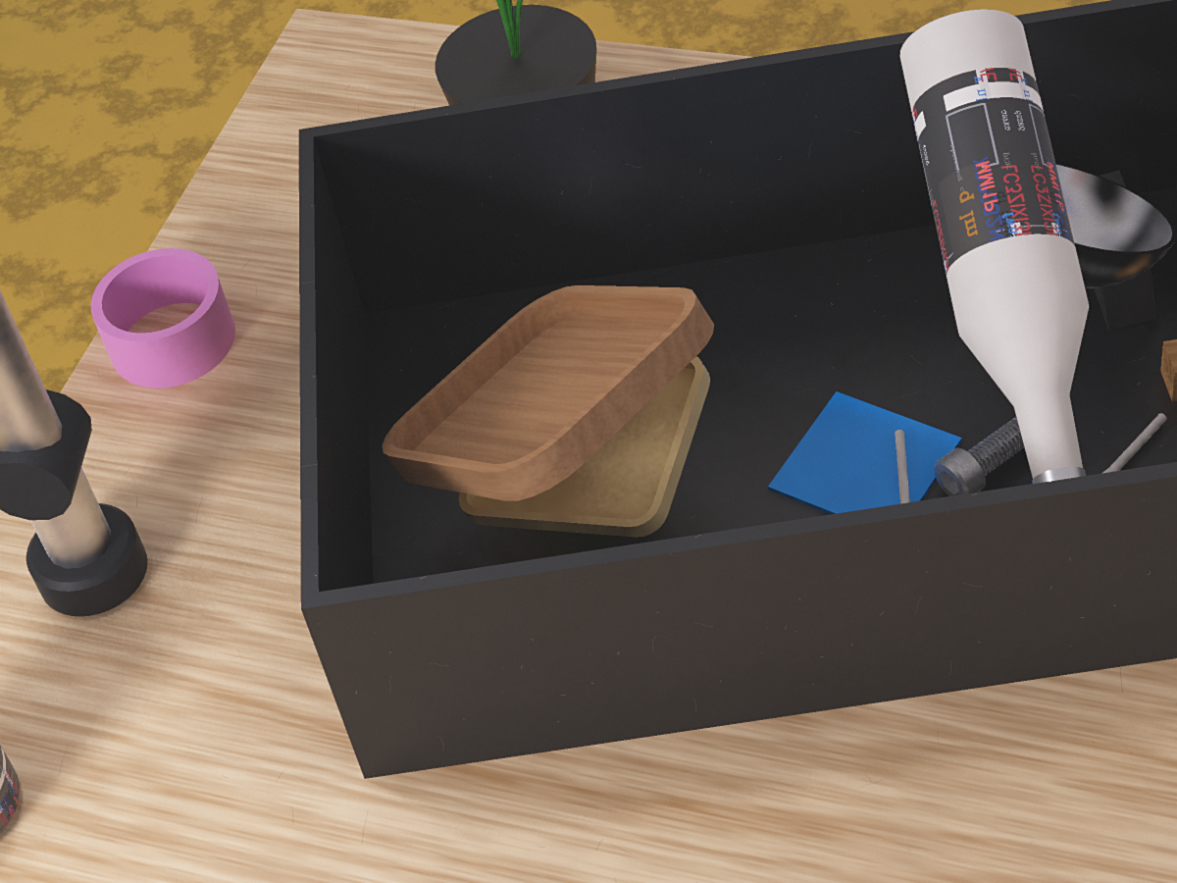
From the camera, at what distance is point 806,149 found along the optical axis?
4.950 ft

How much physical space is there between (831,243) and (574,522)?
34.5 cm

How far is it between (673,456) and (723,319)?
21.8cm

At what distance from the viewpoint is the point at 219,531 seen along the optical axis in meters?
1.473

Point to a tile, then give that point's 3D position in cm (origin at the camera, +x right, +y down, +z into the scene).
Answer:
(860, 458), at (17.6, 1.1, 143.6)

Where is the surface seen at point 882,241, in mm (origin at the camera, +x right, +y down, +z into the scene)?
(207, -141, 1568)

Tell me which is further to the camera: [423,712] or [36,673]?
[36,673]

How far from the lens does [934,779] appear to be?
127.9 cm

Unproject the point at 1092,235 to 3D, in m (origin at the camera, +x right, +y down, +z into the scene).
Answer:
(0.328, -0.134, 1.449)

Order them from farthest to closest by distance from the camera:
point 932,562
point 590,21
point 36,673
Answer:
point 590,21 → point 36,673 → point 932,562

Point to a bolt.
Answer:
(978, 460)

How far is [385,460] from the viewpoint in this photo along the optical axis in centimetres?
149.1

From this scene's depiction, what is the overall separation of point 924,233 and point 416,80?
0.440 metres

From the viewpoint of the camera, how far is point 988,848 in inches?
49.05

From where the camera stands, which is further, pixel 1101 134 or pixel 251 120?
pixel 251 120

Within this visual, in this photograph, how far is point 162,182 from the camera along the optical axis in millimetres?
2691

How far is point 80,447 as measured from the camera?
1.368m

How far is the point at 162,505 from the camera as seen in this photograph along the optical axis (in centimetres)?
149.4

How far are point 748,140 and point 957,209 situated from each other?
24.0 centimetres
